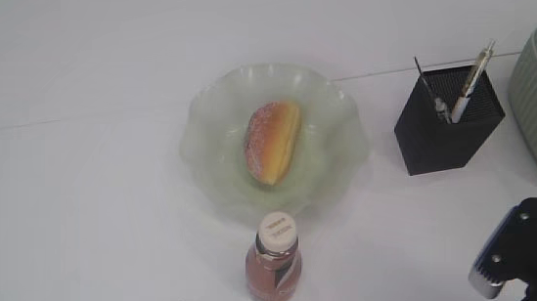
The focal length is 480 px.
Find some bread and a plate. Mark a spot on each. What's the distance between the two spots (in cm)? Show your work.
Bread: at (275, 123), depth ≈ 56.2 cm
Plate: at (332, 143), depth ≈ 60.0 cm
Difference across the image ≈ 7.5 cm
Depth difference = 60.0 − 56.2 = 3.8 cm
Total distance = √(difference across the image² + depth difference²) = √(7.5² + 3.8²) = 8.4 cm
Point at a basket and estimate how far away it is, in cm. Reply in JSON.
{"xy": [536, 77], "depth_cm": 56.7}
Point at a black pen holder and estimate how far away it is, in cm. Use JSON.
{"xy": [434, 145], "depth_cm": 53.5}
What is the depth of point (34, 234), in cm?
57.5
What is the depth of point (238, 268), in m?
0.554
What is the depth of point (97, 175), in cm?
60.6
